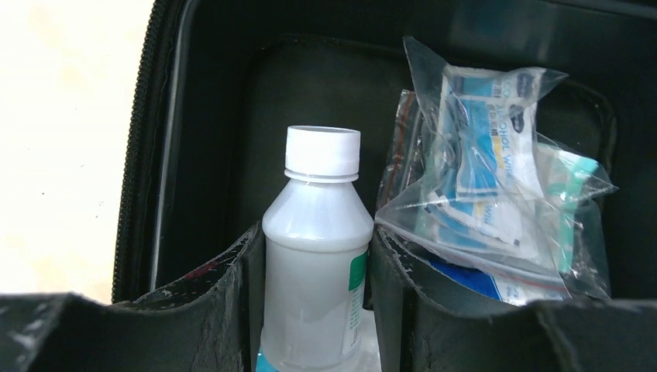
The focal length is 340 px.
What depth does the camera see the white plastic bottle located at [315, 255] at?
4.7 in.

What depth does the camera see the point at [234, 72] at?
6.1 in.

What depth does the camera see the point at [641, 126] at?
6.6 in.

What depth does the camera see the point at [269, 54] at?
7.1 in.

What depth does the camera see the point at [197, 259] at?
5.7 in.

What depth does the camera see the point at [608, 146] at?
7.3 in.

